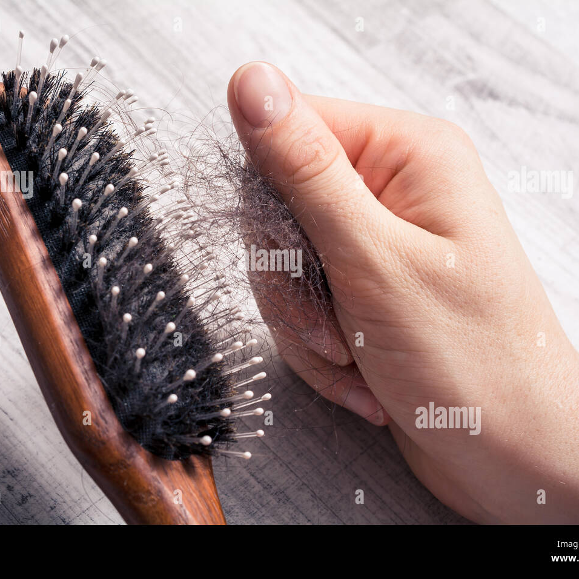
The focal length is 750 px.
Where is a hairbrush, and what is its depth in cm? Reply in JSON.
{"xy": [106, 284], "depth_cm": 19.3}
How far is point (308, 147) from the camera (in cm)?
20.3
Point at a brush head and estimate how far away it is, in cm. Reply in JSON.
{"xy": [117, 258], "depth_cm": 19.6}
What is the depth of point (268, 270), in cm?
21.8
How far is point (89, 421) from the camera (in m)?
0.183
